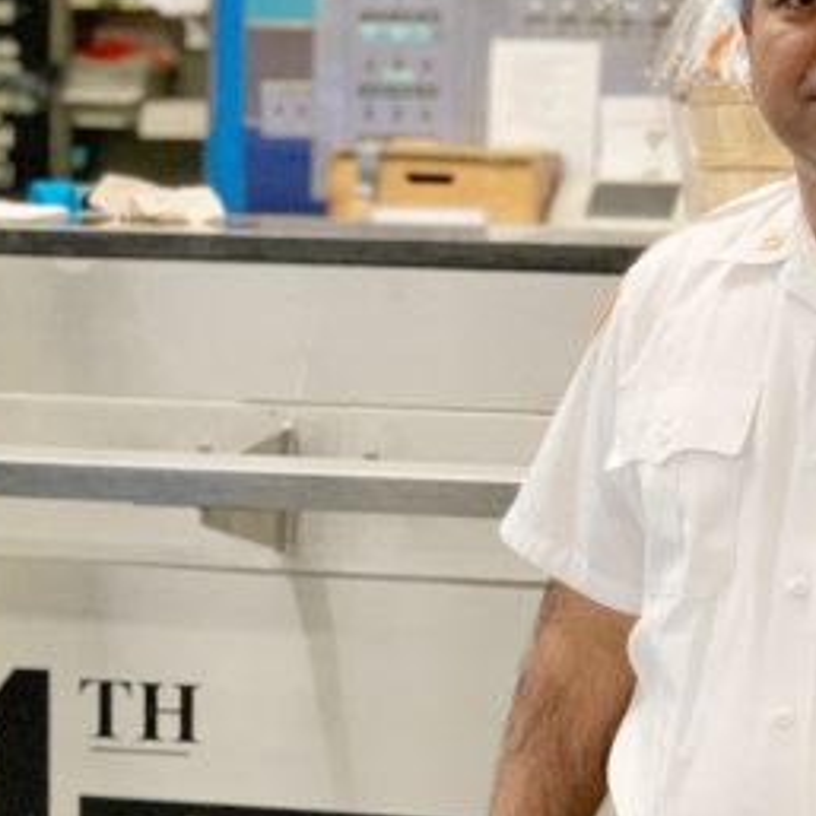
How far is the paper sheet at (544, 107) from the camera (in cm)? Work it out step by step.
Opposite edges: (574, 39), (574, 177)
True size ≈ 35.4 cm
Size in the image = 177 - 39 = 138 px
Focal length ≈ 2400 px
Distance = focal length * true size / size in the image = 2400 * 35.4 / 138 = 615.7 cm
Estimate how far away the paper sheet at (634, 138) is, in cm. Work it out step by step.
Opposite edges: (638, 94), (638, 181)
True size ≈ 22.4 cm
Size in the image = 181 - 94 = 87 px
Distance = focal length * true size / size in the image = 2400 * 22.4 / 87 = 617.9 cm
